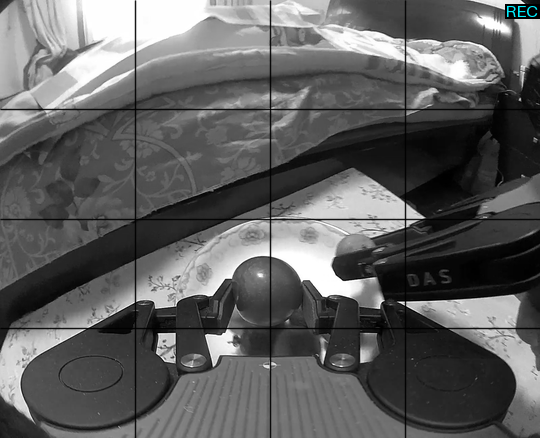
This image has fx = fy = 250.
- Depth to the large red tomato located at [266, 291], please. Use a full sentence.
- Judging by eye, the large red tomato located at [266, 291] is 121 mm from the camera.
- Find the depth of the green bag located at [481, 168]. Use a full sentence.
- The green bag located at [481, 168] is at a depth of 727 mm.
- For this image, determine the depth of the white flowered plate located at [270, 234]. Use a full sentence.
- The estimated depth of the white flowered plate located at [270, 234] from the camera is 256 mm.
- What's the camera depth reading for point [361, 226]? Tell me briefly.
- The camera is separated from point [361, 226] by 288 mm.
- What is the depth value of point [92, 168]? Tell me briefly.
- The camera sees point [92, 168] at a depth of 196 mm.
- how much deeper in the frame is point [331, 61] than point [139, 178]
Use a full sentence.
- The depth of point [331, 61] exceeds that of point [139, 178] by 54 mm.
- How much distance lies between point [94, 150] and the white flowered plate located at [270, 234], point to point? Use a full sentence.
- The 3D distance between point [94, 150] and the white flowered plate located at [270, 234] comes to 199 mm.
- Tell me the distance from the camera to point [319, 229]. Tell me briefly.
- In camera coordinates, point [319, 229] has a depth of 248 mm.
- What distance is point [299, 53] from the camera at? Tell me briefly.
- The picture puts point [299, 53] at a depth of 253 mm.
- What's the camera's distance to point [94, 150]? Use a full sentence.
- From the viewpoint of this photo, point [94, 150] is 192 mm away.
